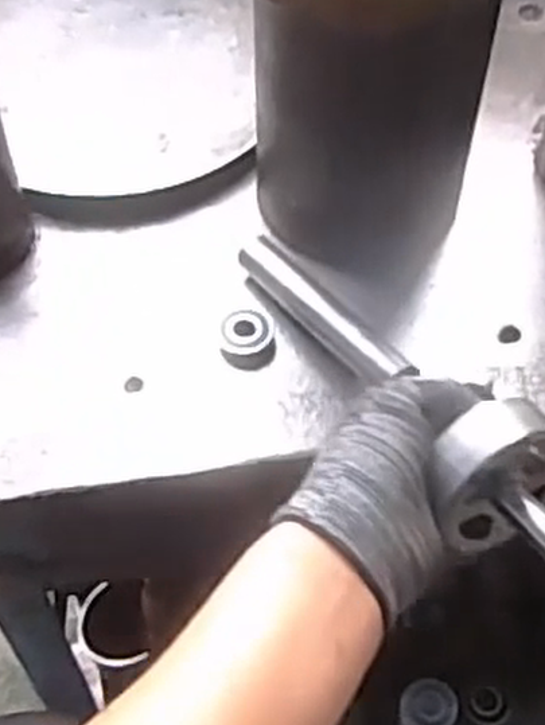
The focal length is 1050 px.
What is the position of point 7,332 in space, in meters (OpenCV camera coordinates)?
(-0.162, -0.018, 0.638)

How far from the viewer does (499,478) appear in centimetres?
48.5

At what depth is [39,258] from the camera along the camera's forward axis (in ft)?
2.19

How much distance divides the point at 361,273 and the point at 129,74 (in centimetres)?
22.3

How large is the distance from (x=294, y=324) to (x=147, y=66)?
0.781 feet

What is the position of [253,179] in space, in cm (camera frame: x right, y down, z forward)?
(-1.2, -11.8, 68.2)

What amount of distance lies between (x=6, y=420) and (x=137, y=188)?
17.8 cm

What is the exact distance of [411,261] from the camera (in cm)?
65.0

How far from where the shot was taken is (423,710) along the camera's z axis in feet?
2.66

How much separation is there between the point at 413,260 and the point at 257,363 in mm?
121

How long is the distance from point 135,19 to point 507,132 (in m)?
0.28

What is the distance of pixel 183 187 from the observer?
2.234ft

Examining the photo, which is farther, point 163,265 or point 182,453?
point 163,265

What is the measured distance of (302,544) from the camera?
17.41 inches

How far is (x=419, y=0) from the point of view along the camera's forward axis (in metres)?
0.49

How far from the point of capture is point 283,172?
637 mm

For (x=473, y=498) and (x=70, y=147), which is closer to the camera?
(x=473, y=498)

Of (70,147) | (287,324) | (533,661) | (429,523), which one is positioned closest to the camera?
(429,523)

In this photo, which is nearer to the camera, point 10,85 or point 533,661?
point 10,85

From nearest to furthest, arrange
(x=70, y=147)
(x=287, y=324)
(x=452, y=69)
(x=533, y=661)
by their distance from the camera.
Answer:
1. (x=452, y=69)
2. (x=287, y=324)
3. (x=70, y=147)
4. (x=533, y=661)

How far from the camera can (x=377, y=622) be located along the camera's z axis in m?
0.45

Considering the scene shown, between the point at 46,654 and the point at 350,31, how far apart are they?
471 millimetres

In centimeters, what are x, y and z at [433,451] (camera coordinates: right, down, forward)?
(7.3, 4.0, 47.7)
